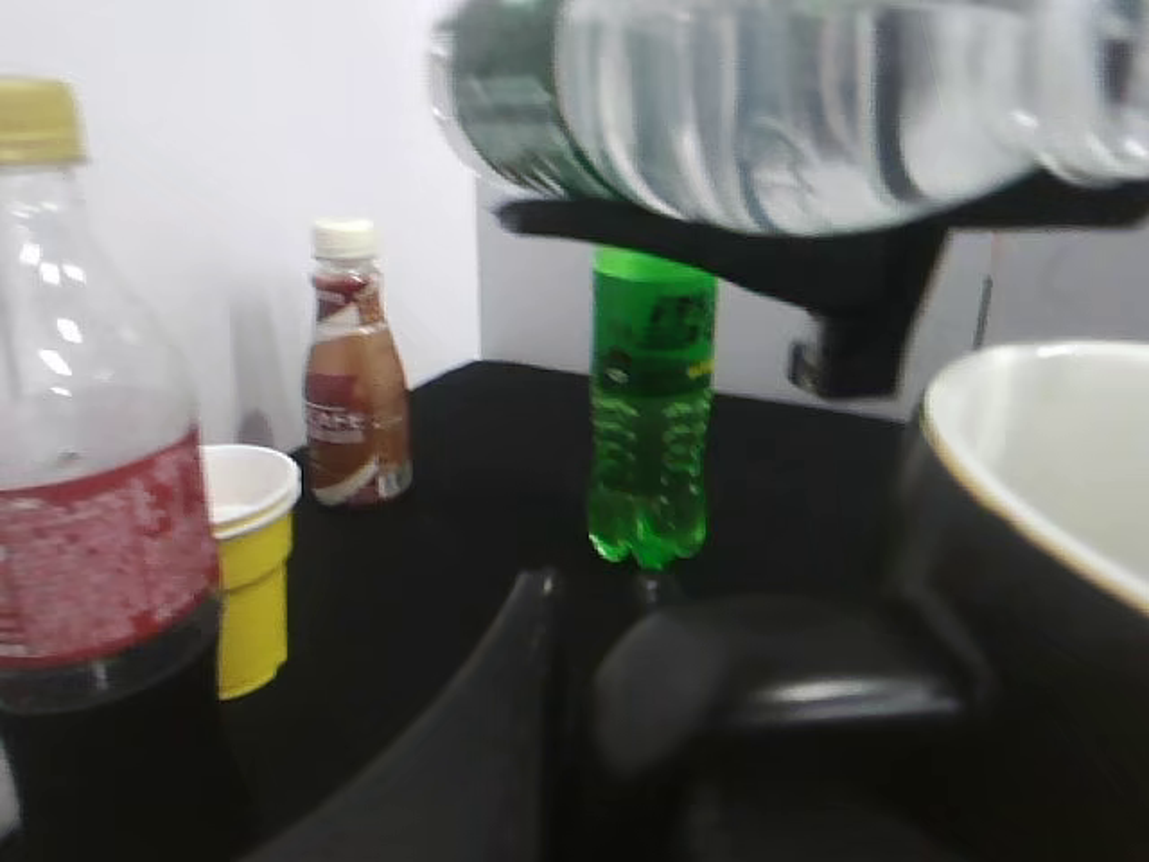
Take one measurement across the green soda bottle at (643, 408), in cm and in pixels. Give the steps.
Actual size ≈ 5.8 cm
Endpoints: (590, 407), (707, 410)
Size in pixels = √((707 - 590)² + (410 - 407)²) = 117 px
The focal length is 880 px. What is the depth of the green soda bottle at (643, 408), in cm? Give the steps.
Depth = focal length × actual size / size in pixels = 880 × 5.8 / 117 = 43.6 cm
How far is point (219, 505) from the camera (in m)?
0.389
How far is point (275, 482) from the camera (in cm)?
38.4
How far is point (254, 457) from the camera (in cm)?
39.9
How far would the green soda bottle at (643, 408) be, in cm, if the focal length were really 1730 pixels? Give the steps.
Depth = focal length × actual size / size in pixels = 1730 × 5.8 / 117 = 85.8 cm
